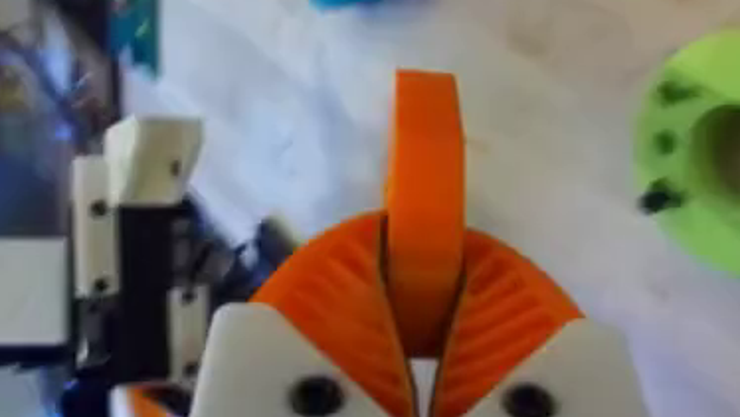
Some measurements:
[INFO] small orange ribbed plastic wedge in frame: true
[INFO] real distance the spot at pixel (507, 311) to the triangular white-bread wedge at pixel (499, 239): not in the image
